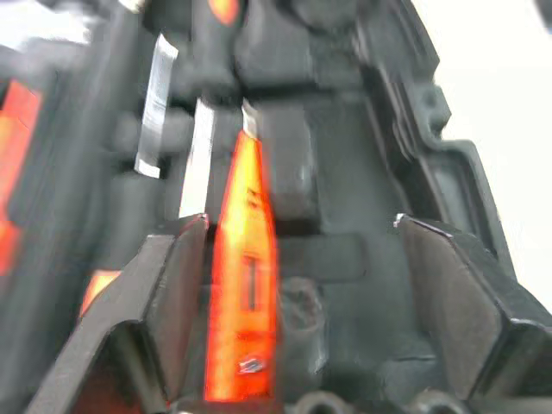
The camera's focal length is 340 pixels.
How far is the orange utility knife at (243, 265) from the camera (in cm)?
11.0
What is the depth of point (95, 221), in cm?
12.1
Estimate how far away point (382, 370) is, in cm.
10.3
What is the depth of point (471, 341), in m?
0.068
